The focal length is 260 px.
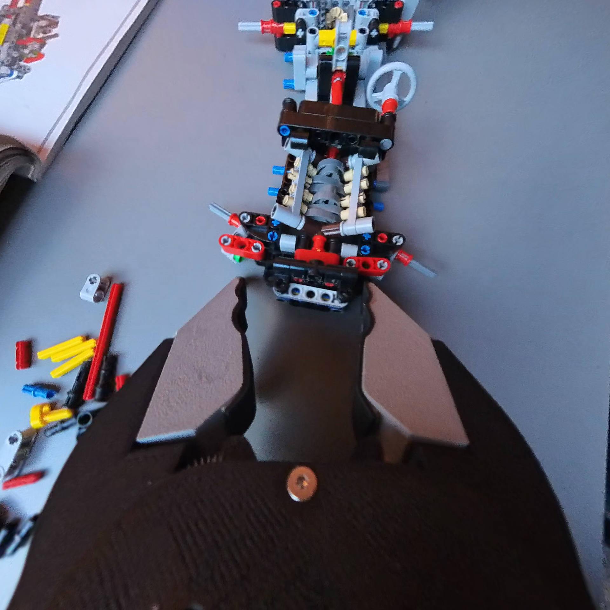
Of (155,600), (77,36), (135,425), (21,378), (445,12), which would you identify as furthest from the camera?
(445,12)

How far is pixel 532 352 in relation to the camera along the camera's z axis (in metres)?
0.15

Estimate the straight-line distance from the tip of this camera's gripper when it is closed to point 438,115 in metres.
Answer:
0.16

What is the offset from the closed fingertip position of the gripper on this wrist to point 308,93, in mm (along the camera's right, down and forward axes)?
(2, -126, 18)

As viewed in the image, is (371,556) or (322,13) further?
(322,13)

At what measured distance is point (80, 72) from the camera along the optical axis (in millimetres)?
178

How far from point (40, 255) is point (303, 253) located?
15.9 cm

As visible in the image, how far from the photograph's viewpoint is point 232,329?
0.09 m

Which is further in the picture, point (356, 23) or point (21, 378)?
point (356, 23)

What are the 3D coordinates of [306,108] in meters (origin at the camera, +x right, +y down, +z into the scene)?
(0.001, -0.098, 0.127)

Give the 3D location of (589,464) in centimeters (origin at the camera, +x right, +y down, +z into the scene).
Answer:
(15.1, 8.5, 13.6)

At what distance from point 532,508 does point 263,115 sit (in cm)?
22.9

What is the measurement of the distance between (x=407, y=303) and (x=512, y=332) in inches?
2.51

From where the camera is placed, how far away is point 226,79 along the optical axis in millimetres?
186

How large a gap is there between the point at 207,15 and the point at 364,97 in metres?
0.15

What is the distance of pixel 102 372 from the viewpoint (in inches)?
5.30

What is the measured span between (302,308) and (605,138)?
0.25 m

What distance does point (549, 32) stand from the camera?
205 mm

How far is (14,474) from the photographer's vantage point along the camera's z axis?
12.5 centimetres

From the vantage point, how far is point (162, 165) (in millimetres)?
169

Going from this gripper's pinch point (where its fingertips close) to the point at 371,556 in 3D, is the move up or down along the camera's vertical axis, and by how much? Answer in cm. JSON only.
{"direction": "down", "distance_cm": 5.6}

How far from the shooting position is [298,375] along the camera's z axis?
14.3cm

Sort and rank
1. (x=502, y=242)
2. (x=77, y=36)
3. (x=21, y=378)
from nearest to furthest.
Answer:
(x=21, y=378) → (x=502, y=242) → (x=77, y=36)

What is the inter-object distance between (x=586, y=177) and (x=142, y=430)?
0.29m

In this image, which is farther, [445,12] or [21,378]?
[445,12]

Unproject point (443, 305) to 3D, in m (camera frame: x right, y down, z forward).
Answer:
(0.083, 0.000, 0.154)

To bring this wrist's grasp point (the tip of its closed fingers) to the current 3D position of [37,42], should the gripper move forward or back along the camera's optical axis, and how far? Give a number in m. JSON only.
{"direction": "forward", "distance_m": 0.031}
